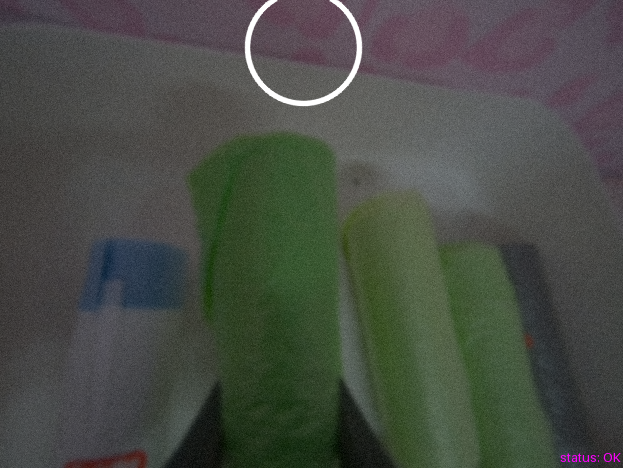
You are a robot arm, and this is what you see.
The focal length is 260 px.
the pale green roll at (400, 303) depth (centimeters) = 16.0
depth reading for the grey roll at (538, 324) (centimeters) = 19.8
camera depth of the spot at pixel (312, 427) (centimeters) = 6.6
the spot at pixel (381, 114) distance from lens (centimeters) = 17.5
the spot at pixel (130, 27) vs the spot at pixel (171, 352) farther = spot at pixel (130, 27)
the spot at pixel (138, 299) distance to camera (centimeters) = 10.4
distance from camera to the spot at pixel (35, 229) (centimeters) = 12.9
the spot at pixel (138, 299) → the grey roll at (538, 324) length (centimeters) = 24.8
